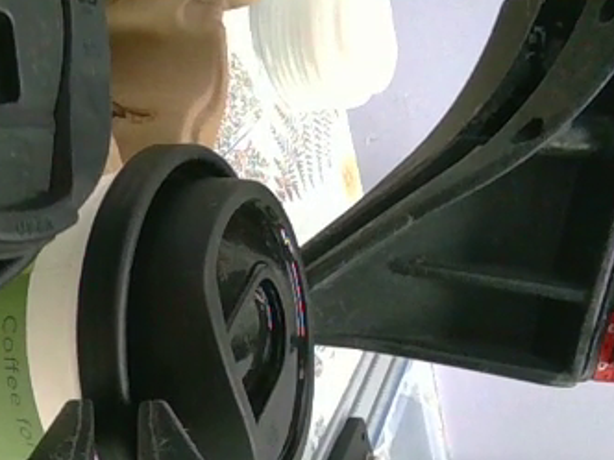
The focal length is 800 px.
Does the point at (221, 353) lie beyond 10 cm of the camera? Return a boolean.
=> True
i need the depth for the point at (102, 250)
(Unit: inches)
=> 6.0 in
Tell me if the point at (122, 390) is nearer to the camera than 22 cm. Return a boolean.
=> True
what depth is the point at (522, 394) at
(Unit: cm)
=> 80.6 cm
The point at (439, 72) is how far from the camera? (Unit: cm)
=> 69.2 cm
